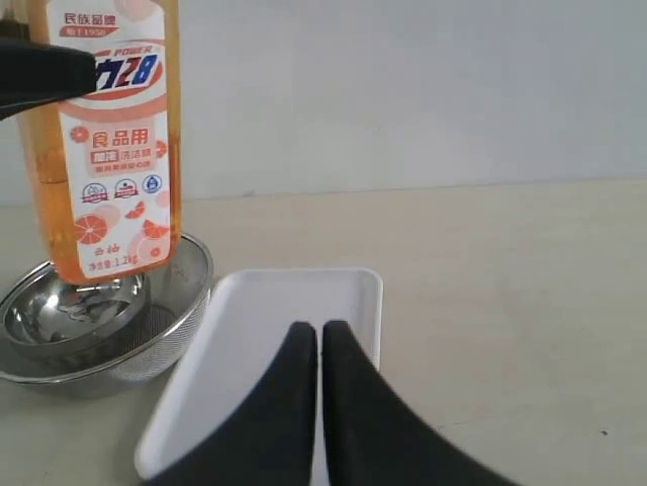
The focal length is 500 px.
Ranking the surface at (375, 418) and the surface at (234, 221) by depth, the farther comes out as the surface at (234, 221).
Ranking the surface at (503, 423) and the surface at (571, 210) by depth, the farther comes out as the surface at (571, 210).
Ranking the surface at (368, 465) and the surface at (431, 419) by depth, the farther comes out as the surface at (431, 419).
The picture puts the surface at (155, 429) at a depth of 43.2 cm.
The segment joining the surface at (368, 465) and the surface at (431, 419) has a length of 38.0 cm.
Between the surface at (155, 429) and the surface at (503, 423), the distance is 29.0 cm.
